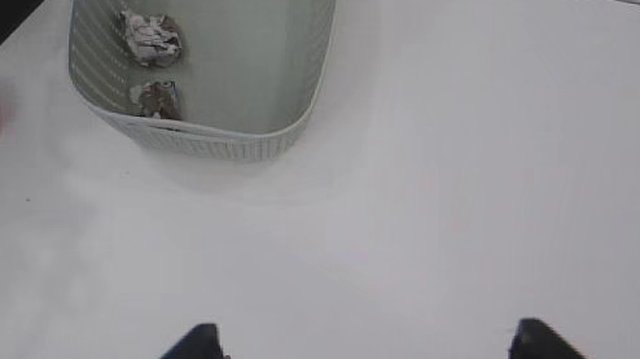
The along-axis distance from the fingertips to the basket at (187, 143) works out to 11.3 in.
With the gripper as reference, the basket at (187, 143) sits to the left.
